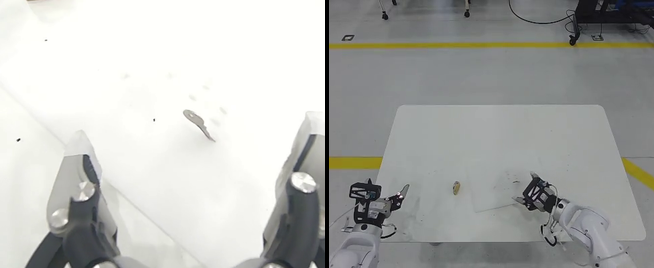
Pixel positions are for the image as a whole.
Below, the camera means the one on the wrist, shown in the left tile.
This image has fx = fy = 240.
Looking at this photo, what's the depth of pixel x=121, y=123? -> 19.4cm
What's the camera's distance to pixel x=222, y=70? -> 21.6cm
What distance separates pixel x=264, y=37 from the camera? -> 23.6cm
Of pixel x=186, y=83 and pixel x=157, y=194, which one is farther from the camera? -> pixel x=186, y=83
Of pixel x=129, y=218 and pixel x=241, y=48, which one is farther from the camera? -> pixel x=241, y=48
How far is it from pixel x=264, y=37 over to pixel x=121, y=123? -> 17.2cm
